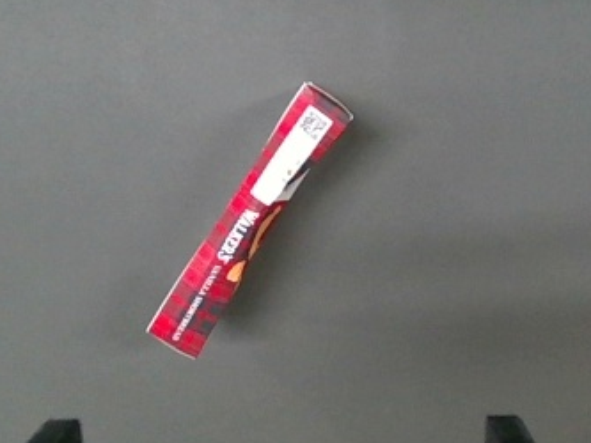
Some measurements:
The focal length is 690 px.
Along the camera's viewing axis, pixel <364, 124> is 54.8 centimetres out.
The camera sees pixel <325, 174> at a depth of 55.9 centimetres.
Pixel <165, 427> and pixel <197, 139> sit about 25.4 centimetres from each other.
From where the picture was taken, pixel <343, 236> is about 56.8 centimetres away.
